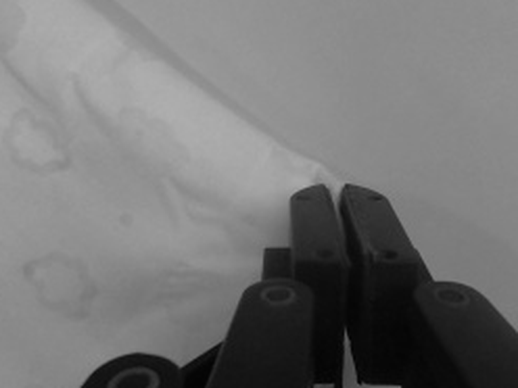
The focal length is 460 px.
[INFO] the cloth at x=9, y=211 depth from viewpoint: 0.098 metres
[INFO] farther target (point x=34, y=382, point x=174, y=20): Point x=174, y=20
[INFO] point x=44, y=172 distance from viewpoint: 0.099 metres
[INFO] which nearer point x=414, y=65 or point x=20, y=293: Point x=20, y=293
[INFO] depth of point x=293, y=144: 0.122 metres
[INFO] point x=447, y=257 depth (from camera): 0.113 metres
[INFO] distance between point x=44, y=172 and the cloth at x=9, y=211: 0.011 metres
